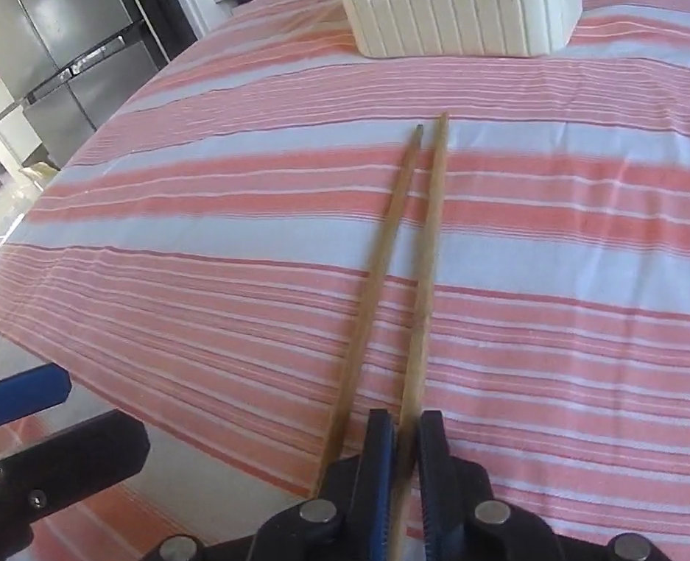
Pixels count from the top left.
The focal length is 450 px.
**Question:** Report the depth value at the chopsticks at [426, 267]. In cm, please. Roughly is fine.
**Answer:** About 16 centimeters from the camera.

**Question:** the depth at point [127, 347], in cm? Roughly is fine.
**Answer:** That's 19 centimeters.

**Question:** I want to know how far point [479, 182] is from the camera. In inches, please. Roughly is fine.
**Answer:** Around 7 inches.

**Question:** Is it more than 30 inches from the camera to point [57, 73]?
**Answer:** Yes

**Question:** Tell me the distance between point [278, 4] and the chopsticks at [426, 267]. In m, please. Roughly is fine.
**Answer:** Approximately 0.58 meters.

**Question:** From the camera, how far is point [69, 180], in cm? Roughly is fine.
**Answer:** 40 centimeters from the camera.

